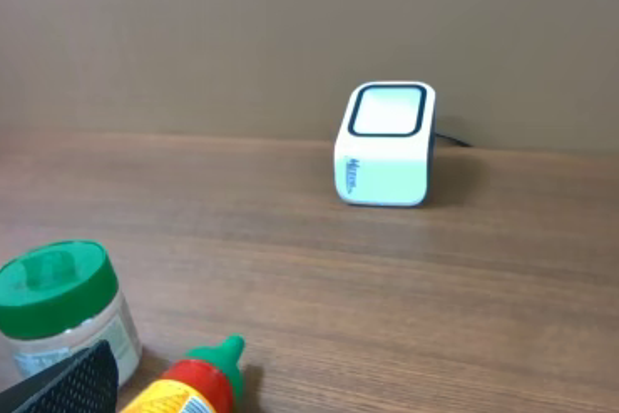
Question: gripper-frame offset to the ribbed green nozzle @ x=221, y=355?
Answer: 9 centimetres to the left / 15 centimetres down / 17 centimetres forward

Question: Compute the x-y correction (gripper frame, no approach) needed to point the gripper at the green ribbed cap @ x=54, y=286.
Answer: 18 centimetres to the left / 11 centimetres down

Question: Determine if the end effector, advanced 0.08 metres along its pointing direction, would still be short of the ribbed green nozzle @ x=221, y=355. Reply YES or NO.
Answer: YES

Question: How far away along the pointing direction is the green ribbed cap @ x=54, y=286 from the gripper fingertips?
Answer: 17 centimetres

